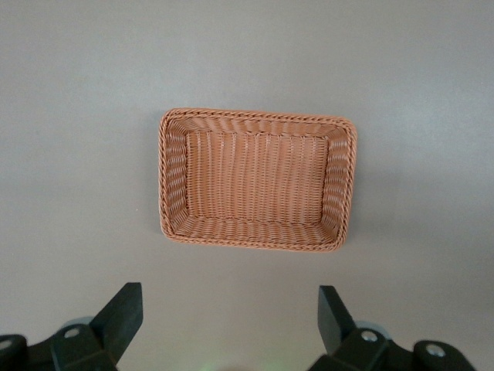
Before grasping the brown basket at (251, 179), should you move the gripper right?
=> Yes
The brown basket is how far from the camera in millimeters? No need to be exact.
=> About 593 millimetres from the camera.
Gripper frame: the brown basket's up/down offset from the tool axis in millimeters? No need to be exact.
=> Moving 42 millimetres up aligns it.
